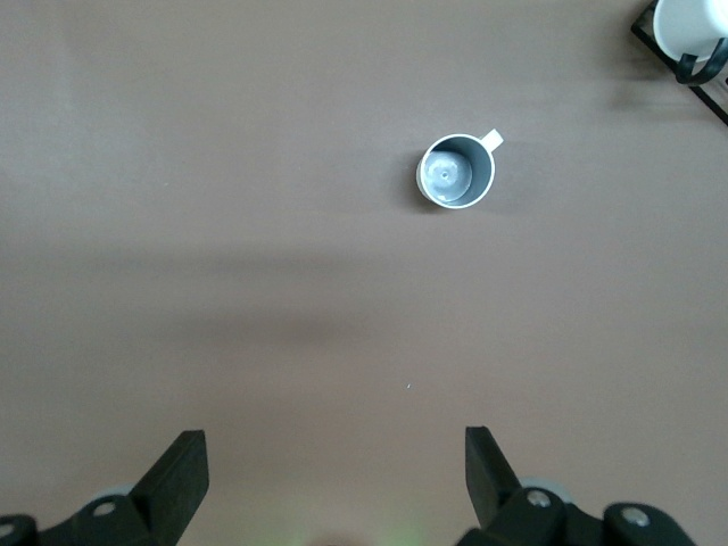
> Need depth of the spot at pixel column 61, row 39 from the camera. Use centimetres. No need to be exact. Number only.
57
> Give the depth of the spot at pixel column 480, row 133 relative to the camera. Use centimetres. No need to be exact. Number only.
57
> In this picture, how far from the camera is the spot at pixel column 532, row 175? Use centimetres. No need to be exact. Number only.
58
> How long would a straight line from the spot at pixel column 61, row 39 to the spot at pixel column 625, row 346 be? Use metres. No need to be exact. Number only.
0.86
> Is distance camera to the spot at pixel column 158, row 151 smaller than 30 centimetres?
No.
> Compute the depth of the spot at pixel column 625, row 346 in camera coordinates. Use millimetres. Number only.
617
